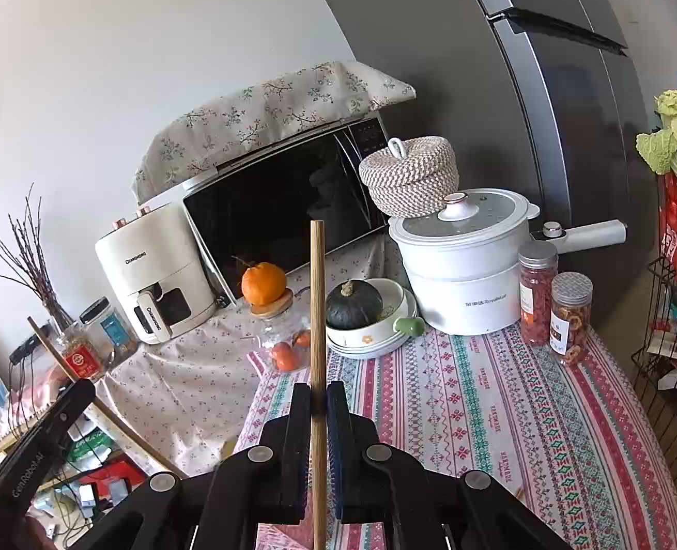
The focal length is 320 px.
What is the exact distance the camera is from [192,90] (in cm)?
76.1

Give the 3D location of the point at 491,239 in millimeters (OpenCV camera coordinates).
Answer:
(198, -50, 380)

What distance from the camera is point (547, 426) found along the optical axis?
290 mm

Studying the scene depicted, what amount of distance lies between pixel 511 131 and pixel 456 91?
164mm

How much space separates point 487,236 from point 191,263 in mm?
604

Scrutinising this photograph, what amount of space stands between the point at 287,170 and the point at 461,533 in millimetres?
633

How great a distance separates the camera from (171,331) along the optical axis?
60.9cm

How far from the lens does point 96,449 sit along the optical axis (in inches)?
23.23

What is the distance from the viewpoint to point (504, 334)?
452 mm

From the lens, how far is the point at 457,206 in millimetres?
462

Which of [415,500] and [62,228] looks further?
[62,228]

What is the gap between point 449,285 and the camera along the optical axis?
0.436 meters

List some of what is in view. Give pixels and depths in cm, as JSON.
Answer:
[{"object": "pink basket", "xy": [285, 534], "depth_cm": 22.8}]

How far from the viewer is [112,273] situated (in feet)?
1.941

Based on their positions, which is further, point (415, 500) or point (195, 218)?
point (195, 218)

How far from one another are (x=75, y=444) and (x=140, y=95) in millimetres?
1101

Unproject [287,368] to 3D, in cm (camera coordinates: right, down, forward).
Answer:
(-9.4, 17.2, 56.0)

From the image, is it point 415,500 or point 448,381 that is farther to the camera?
point 448,381
